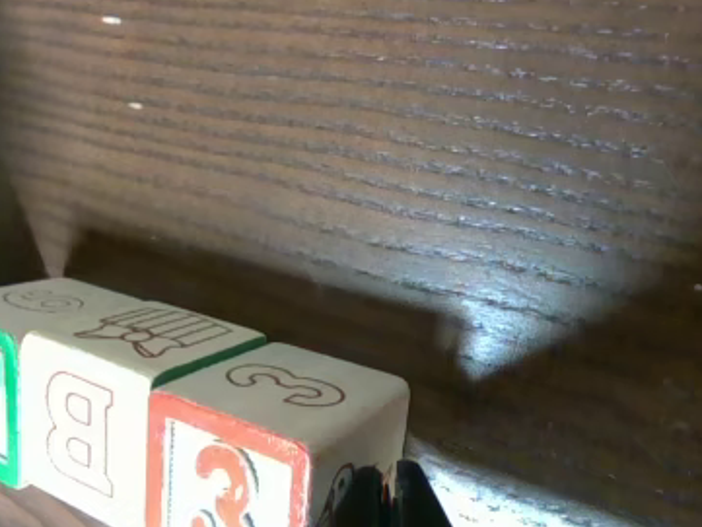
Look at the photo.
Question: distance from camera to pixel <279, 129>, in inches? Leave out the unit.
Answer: 4.4

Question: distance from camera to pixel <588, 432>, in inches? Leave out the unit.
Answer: 3.6

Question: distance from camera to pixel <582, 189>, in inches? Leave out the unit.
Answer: 3.5

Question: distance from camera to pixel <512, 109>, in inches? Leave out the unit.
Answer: 3.6

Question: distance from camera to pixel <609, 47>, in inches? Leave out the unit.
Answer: 3.3

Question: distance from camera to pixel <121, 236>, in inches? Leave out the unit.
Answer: 5.4

